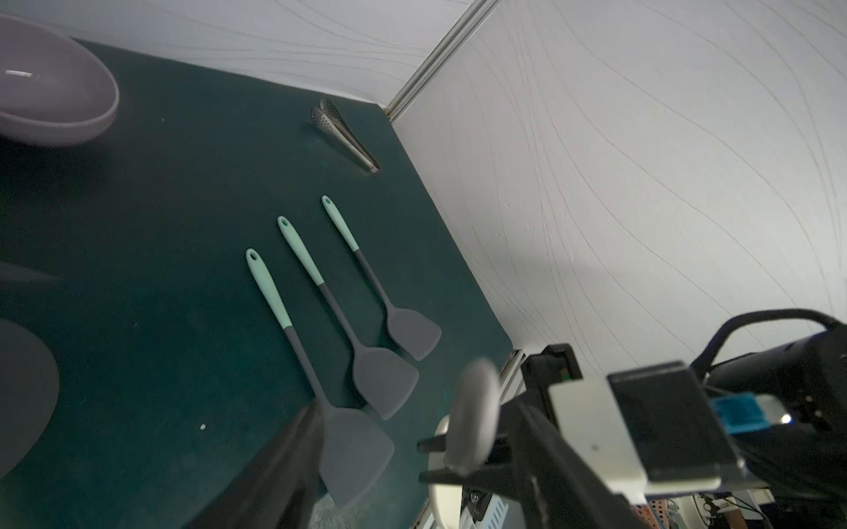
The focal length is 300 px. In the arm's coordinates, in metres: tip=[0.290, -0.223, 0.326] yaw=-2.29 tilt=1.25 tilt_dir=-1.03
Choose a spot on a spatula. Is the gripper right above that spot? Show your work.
Spatula: pixel (357, 454)
Going straight down, the gripper lands at: (194, 473)
Error right in the image: about 0.162 m
Error up in the image: about 0.023 m
Image right, in the arm's axes = (cos(yaw), sin(yaw)) = (cos(-2.29), sin(-2.29)) = (-0.659, -0.752)
Image up, in the arm's axes = (-sin(yaw), cos(yaw)) = (0.752, -0.659)
Move = error right * image right + error up * image up = 0.162 * (-0.659, -0.752) + 0.023 * (0.752, -0.659) = (-0.089, -0.137) m
Goal = tip + move = (0.290, -0.223) + (-0.089, -0.137) = (0.201, -0.360) m
Length of the move = sqrt((-0.089)^2 + (-0.137)^2) = 0.163 m
Lined up (within 0.02 m)? 0.163 >= 0.02, so no
